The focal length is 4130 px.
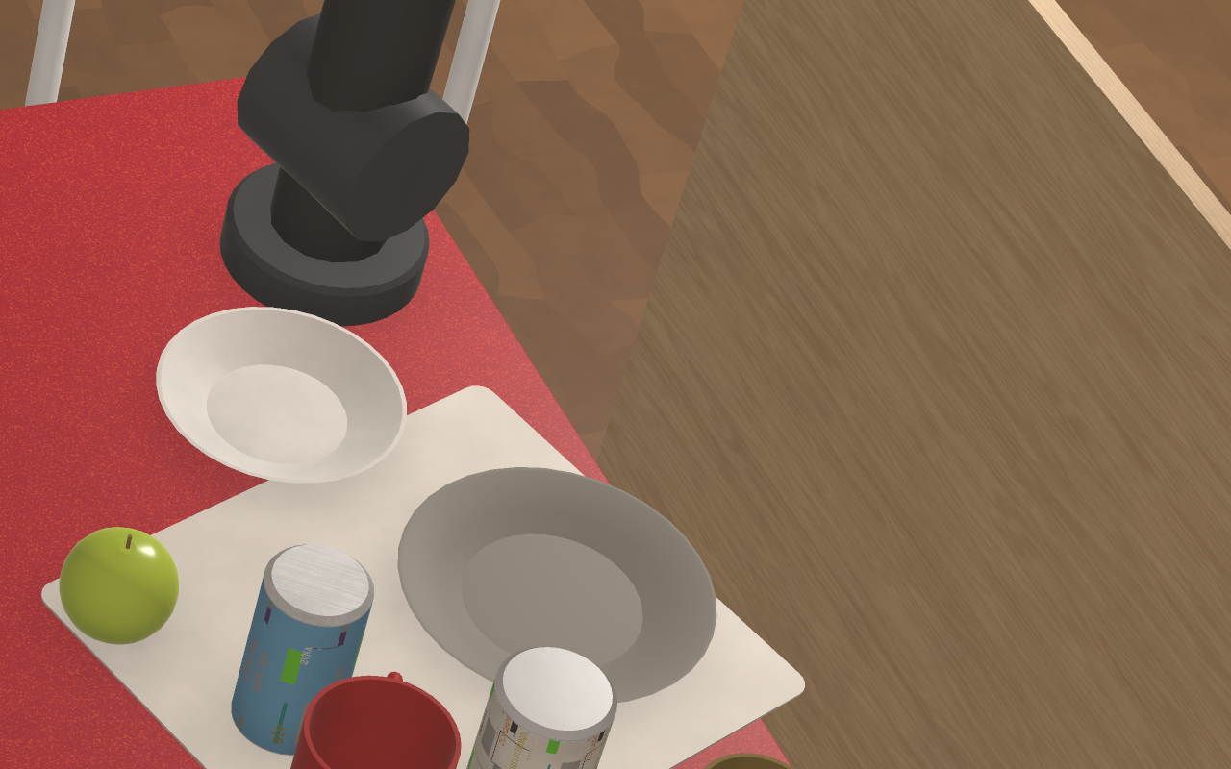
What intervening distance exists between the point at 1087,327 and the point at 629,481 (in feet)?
2.273

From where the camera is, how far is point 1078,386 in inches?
112.18

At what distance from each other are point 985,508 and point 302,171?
0.587 m

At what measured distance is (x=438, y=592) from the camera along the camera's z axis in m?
2.595

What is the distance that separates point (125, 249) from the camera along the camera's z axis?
278.2 centimetres

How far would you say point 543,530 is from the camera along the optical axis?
2667 mm

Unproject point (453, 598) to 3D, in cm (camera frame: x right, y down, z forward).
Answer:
(-10.2, 13.5, 260.0)

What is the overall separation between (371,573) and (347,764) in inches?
7.98

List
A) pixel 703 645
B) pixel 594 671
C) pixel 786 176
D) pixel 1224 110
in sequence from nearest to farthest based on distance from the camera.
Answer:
pixel 594 671 < pixel 703 645 < pixel 786 176 < pixel 1224 110

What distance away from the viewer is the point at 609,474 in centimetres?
346.5

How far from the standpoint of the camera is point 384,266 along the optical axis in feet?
9.111

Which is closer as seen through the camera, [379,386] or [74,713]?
[74,713]

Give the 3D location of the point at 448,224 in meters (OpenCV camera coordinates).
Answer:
(-0.156, -0.150, 3.867)

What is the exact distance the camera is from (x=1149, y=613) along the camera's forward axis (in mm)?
2818

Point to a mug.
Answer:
(376, 728)

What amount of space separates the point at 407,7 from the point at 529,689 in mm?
480

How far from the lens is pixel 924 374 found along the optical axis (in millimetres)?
3017

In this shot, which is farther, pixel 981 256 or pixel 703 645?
pixel 981 256
